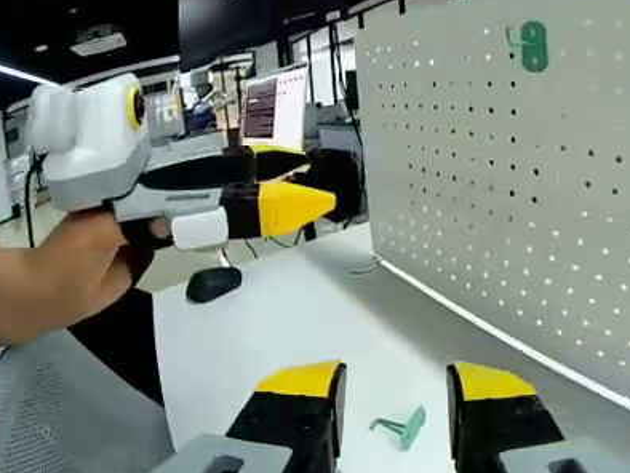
Question: hey which is further back, the spot at pixel (x=389, y=299) or the small green plastic hook assembly at (x=402, y=425)
Answer in a sentence.
Answer: My answer is the spot at pixel (x=389, y=299).

Question: How far away does the tabletop at (x=290, y=325) sit from the point where this was shot, in m? Answer in a sentence.
Answer: The camera is 0.447 m from the tabletop at (x=290, y=325).

Question: Can you tell how far the spot at pixel (x=448, y=182) is from the camera, in m? Answer in a sentence.
Answer: The camera is 0.352 m from the spot at pixel (x=448, y=182).

Question: How far back from the lens is the pegboard at (x=626, y=213), in m? Tell me briefly.
Answer: Somewhere near 0.171 m.

Question: Is the spot at pixel (x=477, y=53) nearer the camera than the spot at pixel (x=331, y=302), or is it the reverse? Tell me briefly.
Answer: The spot at pixel (x=477, y=53), by the look of it.

Question: which of the spot at pixel (x=387, y=157) and the spot at pixel (x=629, y=253) does the camera see from farther away
Answer in a sentence.
Answer: The spot at pixel (x=387, y=157) is the farther one.

Question: the depth at the spot at pixel (x=325, y=307), in m? Tell me briefly.
Answer: Estimated at 0.470 m.

